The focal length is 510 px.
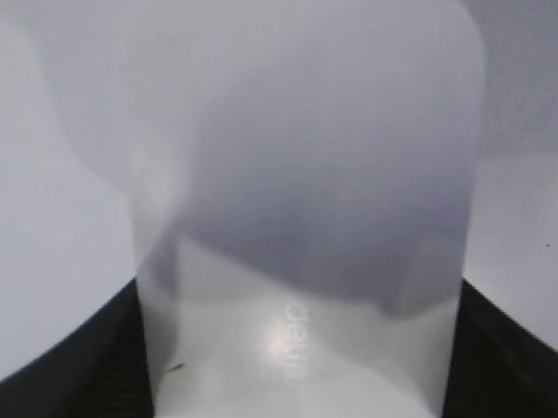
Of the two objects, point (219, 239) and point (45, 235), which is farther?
point (45, 235)

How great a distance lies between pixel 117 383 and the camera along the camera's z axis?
0.296ft

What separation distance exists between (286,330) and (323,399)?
0.058 ft

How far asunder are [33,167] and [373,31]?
0.160 metres

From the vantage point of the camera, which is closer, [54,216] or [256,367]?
[256,367]

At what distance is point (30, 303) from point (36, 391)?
0.518 feet

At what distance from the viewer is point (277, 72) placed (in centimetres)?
8.4

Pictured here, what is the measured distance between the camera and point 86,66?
0.188 m

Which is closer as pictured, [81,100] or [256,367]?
[256,367]

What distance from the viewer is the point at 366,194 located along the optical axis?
8.9 centimetres

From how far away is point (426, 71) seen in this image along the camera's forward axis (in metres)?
0.083

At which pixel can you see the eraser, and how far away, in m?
(303, 223), 0.092 m

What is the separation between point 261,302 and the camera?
0.320ft

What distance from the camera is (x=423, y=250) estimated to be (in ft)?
0.305

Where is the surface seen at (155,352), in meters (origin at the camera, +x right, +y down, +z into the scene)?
(-0.025, 0.029, 0.106)

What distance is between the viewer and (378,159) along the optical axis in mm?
87

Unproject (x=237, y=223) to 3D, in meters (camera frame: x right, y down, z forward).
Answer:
(-0.007, 0.003, 0.092)

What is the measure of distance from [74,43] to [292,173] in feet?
0.436
